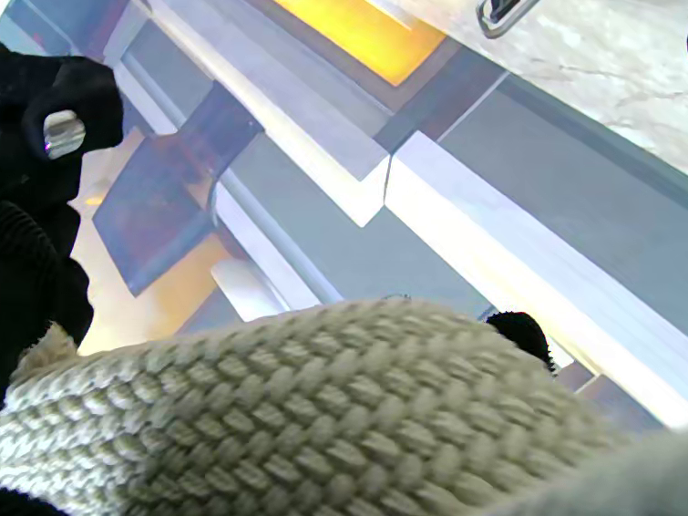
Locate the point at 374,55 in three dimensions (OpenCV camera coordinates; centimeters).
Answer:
(2.8, -20.6, 52.5)

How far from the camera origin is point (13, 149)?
0.132 metres

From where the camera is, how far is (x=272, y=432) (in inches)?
2.35

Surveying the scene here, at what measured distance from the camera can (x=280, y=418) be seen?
0.060m

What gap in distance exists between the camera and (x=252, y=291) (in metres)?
0.502

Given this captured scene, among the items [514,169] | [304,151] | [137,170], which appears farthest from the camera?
[137,170]

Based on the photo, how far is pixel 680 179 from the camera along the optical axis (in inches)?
15.25

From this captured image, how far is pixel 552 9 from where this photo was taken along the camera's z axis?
0.307m

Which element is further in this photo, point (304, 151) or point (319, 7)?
point (319, 7)

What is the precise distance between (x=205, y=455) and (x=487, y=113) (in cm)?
44.8

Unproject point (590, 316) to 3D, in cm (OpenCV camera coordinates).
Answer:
(17.4, 4.3, 38.0)

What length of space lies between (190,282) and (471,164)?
1.024 feet

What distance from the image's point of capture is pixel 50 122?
12.7 cm

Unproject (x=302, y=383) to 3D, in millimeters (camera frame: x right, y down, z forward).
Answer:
(-5, 16, 62)

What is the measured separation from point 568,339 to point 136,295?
452 millimetres

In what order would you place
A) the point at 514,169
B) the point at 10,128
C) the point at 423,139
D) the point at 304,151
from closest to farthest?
the point at 10,128, the point at 514,169, the point at 423,139, the point at 304,151

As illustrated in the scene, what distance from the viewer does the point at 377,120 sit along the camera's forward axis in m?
0.499

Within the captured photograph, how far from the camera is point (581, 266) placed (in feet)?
1.287

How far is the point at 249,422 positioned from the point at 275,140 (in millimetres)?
509

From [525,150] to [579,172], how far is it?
0.147 feet

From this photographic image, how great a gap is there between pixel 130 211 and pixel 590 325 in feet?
1.712

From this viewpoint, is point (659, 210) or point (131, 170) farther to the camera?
point (131, 170)

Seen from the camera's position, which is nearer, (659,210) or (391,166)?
(659,210)
